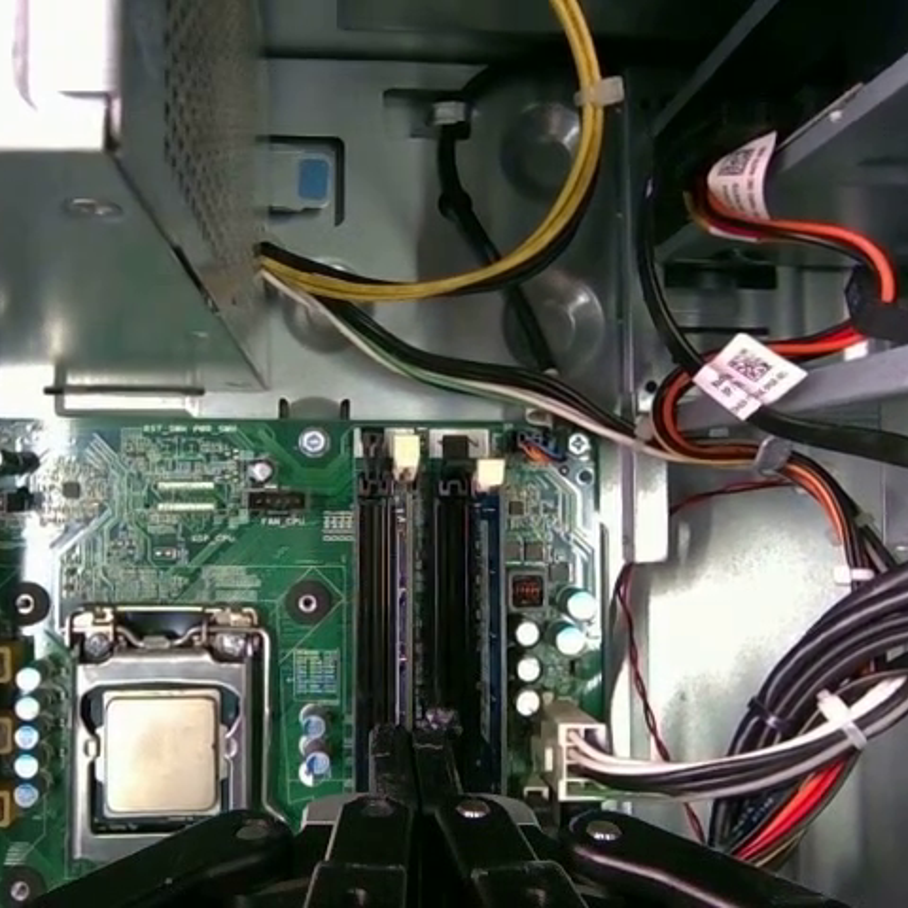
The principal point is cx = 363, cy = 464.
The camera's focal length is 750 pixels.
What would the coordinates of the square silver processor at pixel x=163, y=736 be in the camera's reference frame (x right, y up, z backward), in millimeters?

-52, -71, -193

